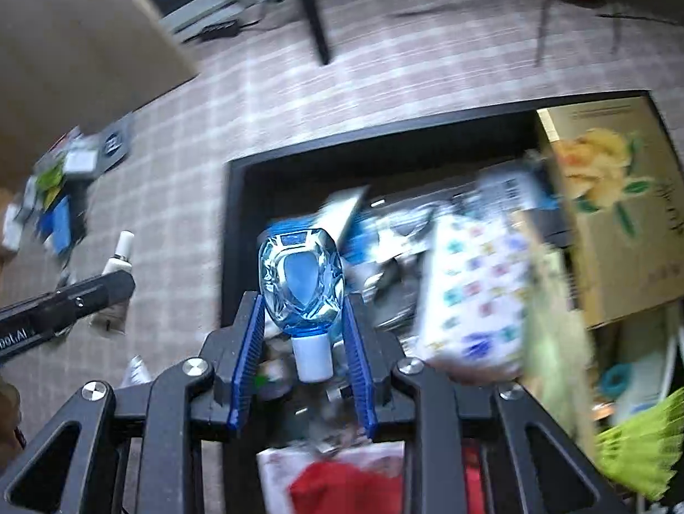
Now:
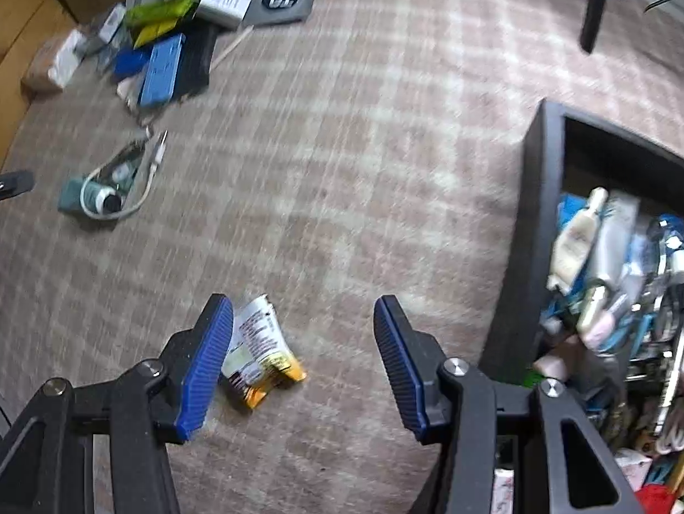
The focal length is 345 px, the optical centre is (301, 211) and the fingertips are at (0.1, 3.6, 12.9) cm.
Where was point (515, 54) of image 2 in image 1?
[253, 112]
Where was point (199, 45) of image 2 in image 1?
[76, 201]
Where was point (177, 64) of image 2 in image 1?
[68, 219]
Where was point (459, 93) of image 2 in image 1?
[214, 172]
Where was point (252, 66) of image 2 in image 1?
[106, 205]
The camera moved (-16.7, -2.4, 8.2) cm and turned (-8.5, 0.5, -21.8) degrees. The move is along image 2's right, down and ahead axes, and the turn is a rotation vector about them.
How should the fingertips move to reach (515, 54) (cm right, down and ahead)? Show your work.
In image 1: (253, 112)
Lens distortion: too large to triangulate
Depth by eye ≈ 21.2 cm
Right of the camera ≈ 16.8 cm
Down from the camera ≈ -12.3 cm
Offset = (right, down, depth) − fingertips = (16.8, -12.3, 21.2) − (0.1, 3.6, 12.9) = (16.7, -15.9, 8.3) cm
Between the fingers? no
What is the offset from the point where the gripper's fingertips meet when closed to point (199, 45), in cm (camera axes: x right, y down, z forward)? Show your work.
In image 1: (76, 201)
Lens distortion: too large to triangulate
Depth by eye ≈ 28.2 cm
Right of the camera ≈ -9.4 cm
Down from the camera ≈ -15.2 cm
Offset = (right, down, depth) − fingertips = (-9.4, -15.2, 28.2) − (0.1, 3.6, 12.9) = (-9.5, -18.8, 15.3) cm
Between the fingers? no
